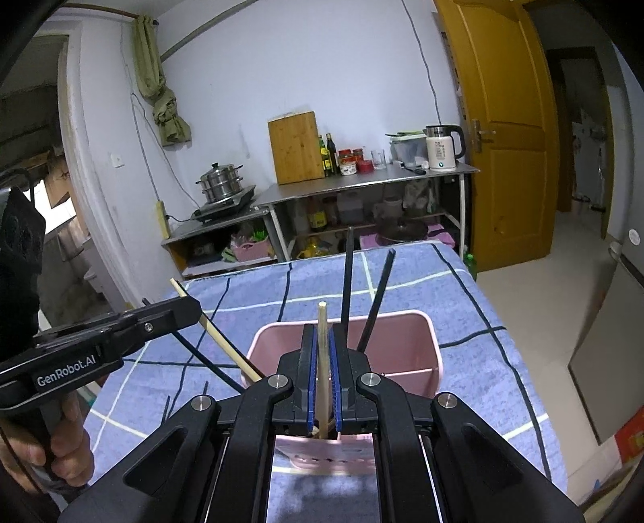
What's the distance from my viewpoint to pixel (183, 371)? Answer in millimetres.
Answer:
Depth: 357 mm.
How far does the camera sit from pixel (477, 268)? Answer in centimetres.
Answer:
Maybe 137.6 cm.
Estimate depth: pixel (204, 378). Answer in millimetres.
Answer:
Roughly 341 mm.
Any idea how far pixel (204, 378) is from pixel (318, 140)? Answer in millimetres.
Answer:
I'd say 1397 mm.
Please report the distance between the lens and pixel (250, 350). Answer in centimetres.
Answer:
Approximately 19.5 cm.
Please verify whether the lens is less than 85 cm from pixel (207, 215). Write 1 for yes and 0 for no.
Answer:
0
